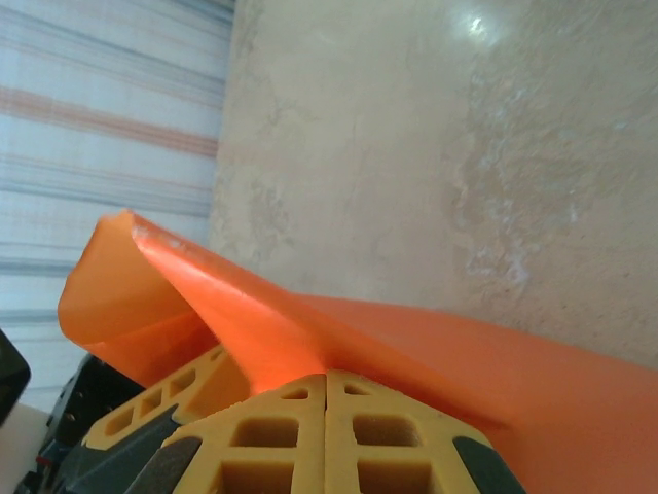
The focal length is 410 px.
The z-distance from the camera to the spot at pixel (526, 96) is 9.3 in.
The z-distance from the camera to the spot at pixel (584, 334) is 7.9 in.
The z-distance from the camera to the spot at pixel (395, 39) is 13.2 in.
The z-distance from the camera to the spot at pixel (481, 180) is 10.1 in.
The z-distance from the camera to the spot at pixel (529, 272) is 8.9 in.
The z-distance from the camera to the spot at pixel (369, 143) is 13.8 in.
